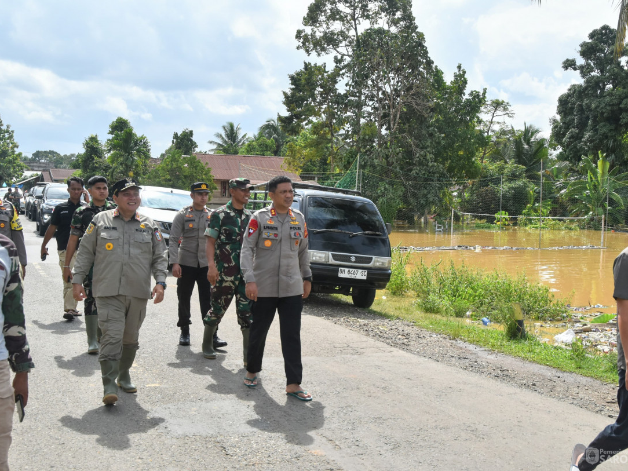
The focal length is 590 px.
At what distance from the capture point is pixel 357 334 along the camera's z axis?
8.17m

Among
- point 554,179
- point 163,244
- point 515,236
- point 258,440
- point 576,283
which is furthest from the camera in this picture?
point 554,179

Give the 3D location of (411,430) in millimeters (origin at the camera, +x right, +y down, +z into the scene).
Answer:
(747, 1489, 4511)

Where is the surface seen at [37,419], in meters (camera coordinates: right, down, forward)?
(-2.12, 1.41, 4.57)

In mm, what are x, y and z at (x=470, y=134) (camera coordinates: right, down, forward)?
(10537, -6817, 39569)

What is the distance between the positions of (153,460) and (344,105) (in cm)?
3545

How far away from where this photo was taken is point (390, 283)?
12.8 m

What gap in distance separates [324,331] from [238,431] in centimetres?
393

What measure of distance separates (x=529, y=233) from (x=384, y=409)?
117 feet

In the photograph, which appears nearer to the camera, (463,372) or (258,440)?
(258,440)

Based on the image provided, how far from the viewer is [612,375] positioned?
21.3 ft

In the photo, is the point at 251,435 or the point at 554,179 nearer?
the point at 251,435

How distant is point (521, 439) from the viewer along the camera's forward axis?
14.5 feet

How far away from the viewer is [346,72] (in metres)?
38.7

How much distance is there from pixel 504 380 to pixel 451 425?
71.4 inches

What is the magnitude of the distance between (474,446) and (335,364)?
2416mm

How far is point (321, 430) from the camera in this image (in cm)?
448

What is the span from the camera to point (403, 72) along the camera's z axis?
36158mm

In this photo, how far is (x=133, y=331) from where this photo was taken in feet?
16.8

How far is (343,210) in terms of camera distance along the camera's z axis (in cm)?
1050

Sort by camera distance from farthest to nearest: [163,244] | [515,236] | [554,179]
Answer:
[554,179]
[515,236]
[163,244]

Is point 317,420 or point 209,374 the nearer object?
point 317,420

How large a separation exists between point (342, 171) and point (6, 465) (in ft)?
119
